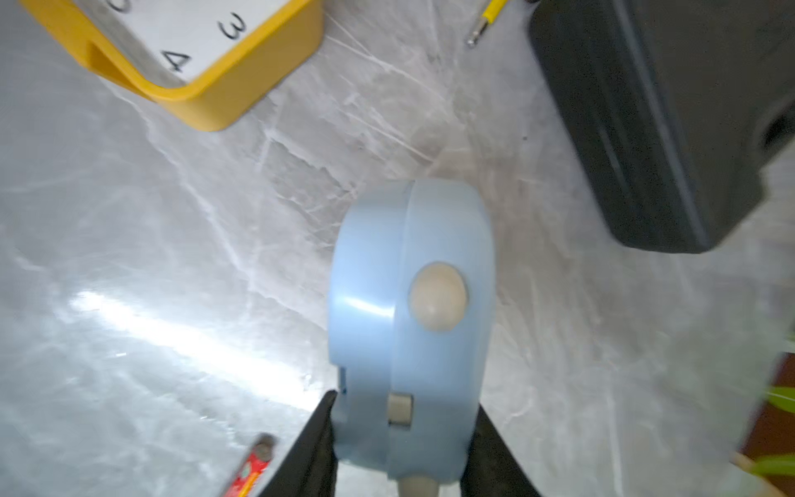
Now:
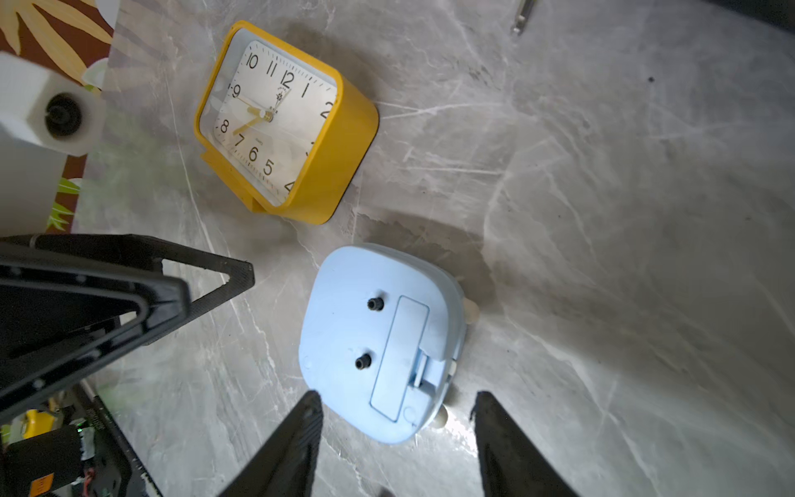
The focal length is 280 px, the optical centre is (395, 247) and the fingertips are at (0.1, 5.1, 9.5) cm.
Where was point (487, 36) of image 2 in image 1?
[448, 28]
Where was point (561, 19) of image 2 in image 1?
[497, 58]
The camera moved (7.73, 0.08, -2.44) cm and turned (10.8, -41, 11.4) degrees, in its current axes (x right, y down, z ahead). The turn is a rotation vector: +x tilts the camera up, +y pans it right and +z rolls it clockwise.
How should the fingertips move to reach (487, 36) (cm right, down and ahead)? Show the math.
In image 1: (448, 28)
Lens distortion: small
Corrected for the turn = (448, 28) rotated by (-10.8, 41, -11.4) degrees = (643, 5)
Shift in x = 643 - 487 = 156 px
Pixels from centre = 643 - 395 = 248 px
Depth = (focal length × move right - pixels from centre × move ahead) / shift = (280 × 7.73 - 248 × (-2.44)) / 156 = (2164.4 - (-605.12)) / 156 = 2769.52 / 156 = 17.8 cm
Right of the camera ≈ 5.8 cm
Down from the camera ≈ -12.6 cm
Offset = (right, down, depth) - fingertips = (5.8, -12.6, 17.8) - (0.1, 5.1, 9.5) = (5.7, -17.7, 8.3) cm
Between the fingers? no
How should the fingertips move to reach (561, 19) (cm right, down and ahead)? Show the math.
In image 1: (497, 58)
Lens distortion: small
Corrected for the turn = (497, 58) rotated by (-10.8, 41, -11.4) degrees = (752, -19)
Shift in x = 752 - 561 = 191 px
Pixels from centre = 752 - 395 = 357 px
Depth = (focal length × move right - pixels from centre × move ahead) / shift = (280 × 7.73 - 357 × (-2.44)) / 191 = (2164.4 - (-871.08)) / 191 = 3035.48 / 191 = 15.9 cm
Right of the camera ≈ 9.5 cm
Down from the camera ≈ -12.1 cm
Offset = (right, down, depth) - fingertips = (9.5, -12.1, 15.9) - (0.1, 5.1, 9.5) = (9.4, -17.2, 6.4) cm
Between the fingers? no
